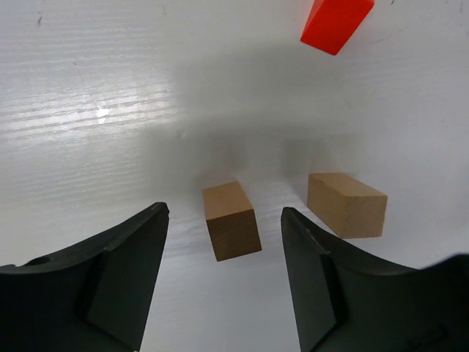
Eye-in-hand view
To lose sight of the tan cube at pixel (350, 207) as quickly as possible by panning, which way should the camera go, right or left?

Left

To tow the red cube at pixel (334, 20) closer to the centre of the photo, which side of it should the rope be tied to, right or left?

Left

